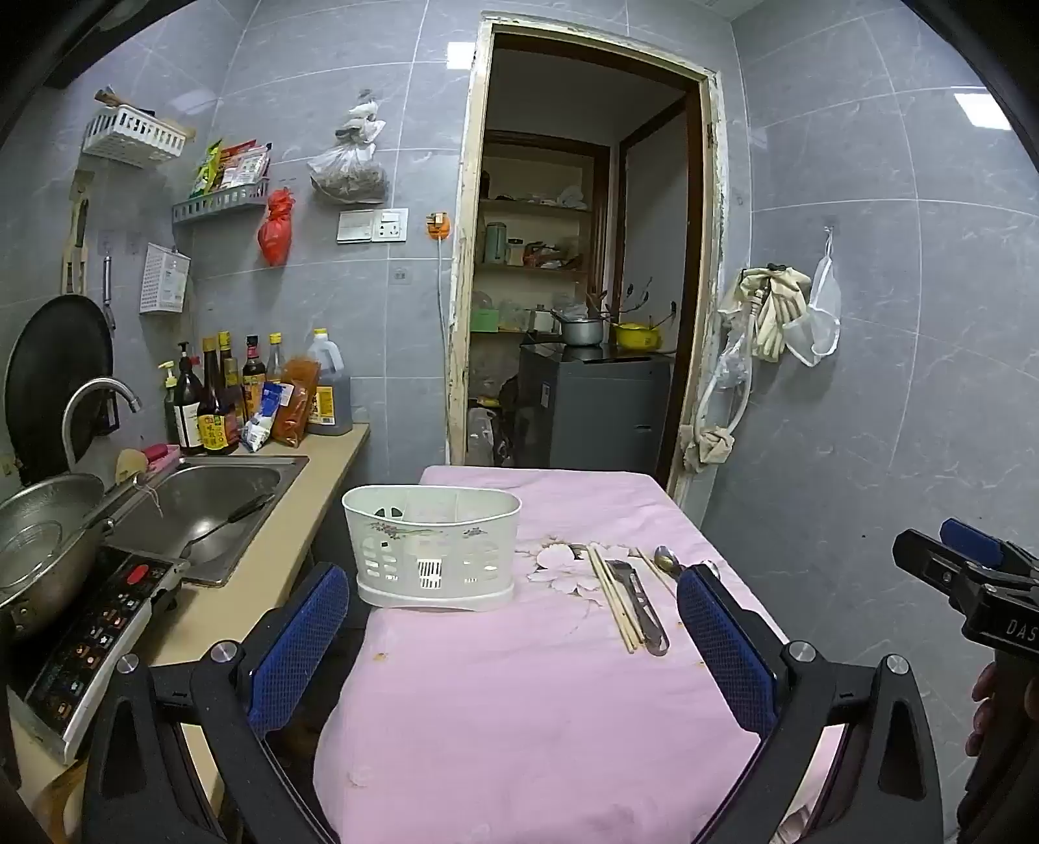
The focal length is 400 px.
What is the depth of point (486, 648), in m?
0.371
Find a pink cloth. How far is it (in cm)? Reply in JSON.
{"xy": [520, 682], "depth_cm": 33.0}
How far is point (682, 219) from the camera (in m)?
1.300
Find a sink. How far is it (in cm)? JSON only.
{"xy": [202, 513], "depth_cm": 66.9}
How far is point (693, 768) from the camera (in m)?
0.228
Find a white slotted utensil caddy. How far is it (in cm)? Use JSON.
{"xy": [432, 549], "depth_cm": 38.2}
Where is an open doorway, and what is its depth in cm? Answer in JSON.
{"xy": [572, 293], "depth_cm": 222.4}
